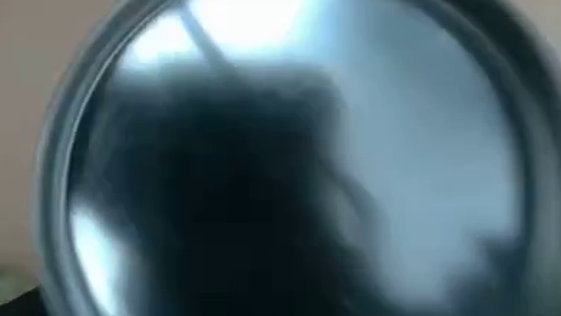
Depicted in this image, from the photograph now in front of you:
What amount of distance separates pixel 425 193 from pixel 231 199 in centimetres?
2.7

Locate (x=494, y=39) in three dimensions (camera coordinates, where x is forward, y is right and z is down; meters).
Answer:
(0.069, 0.030, -0.017)

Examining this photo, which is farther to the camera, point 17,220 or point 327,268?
point 17,220

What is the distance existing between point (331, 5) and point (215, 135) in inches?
0.96

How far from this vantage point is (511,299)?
0.217 feet

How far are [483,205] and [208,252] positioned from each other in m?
0.039

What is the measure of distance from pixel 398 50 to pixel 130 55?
0.037 m

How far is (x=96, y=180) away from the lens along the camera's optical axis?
0.062m

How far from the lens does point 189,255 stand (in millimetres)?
62

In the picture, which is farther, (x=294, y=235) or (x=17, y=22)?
(x=17, y=22)

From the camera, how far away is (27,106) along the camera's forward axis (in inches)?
5.62

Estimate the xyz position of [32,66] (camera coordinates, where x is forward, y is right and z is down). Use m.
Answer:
(0.143, -0.079, -0.029)

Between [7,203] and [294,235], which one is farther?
[7,203]

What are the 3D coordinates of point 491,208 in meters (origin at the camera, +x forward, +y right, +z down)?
(0.067, 0.030, 0.007)

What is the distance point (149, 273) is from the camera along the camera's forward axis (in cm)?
6.1

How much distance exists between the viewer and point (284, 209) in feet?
0.210

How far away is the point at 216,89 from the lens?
0.065 metres

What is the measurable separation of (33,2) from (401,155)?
13.1 cm

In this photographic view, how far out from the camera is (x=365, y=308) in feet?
0.209

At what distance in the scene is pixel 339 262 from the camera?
2.53 inches

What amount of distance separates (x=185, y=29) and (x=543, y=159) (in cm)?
5.4
